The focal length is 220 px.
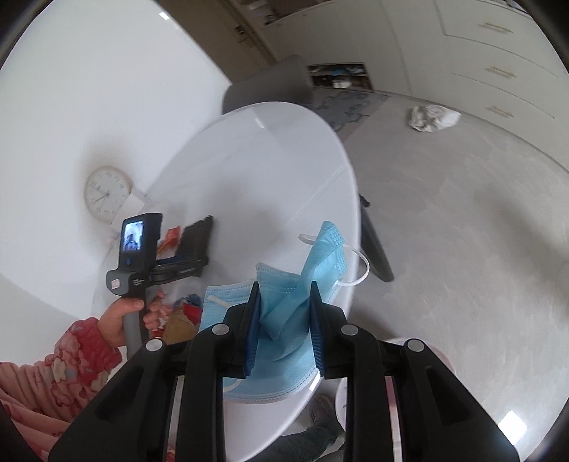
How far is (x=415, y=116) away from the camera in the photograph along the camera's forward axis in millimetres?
1195

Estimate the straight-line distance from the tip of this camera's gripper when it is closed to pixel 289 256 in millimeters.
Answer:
185

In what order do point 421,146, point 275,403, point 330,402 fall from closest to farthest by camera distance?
point 275,403, point 330,402, point 421,146

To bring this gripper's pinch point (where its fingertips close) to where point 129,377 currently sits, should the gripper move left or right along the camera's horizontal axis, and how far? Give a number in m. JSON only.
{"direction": "left", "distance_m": 0.053}

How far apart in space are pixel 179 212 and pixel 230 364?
58.1 cm

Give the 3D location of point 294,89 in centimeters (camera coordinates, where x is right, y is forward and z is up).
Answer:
(3.9, 63.0, 48.9)

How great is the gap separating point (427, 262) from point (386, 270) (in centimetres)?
27.9

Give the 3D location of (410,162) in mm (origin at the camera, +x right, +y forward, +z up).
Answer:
(767, 1114, 431)

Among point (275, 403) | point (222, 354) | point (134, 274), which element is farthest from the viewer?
point (134, 274)

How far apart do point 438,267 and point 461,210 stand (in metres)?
0.337

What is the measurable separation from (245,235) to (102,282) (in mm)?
882

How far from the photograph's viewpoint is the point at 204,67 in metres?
0.715

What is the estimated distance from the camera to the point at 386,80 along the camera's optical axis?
1371mm

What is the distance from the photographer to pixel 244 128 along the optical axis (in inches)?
24.42

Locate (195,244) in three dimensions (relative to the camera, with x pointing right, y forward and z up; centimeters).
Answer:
(-17.4, 41.1, -2.1)

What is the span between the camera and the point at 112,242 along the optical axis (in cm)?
80.1

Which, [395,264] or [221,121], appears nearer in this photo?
[221,121]

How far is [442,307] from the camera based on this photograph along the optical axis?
28.17 inches

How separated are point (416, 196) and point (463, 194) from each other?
285 mm

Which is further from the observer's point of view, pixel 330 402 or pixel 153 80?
pixel 330 402

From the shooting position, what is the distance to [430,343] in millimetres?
673

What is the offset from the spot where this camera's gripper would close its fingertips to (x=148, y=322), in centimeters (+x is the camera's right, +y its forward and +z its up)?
(-19.2, 12.0, -8.8)

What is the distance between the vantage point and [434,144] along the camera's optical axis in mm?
1071

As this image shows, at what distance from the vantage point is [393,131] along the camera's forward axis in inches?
50.71

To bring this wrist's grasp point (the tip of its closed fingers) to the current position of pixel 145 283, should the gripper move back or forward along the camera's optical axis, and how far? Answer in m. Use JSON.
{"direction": "forward", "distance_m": 0.114}

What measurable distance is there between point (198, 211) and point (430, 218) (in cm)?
102.4

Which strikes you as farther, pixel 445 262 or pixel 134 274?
pixel 445 262
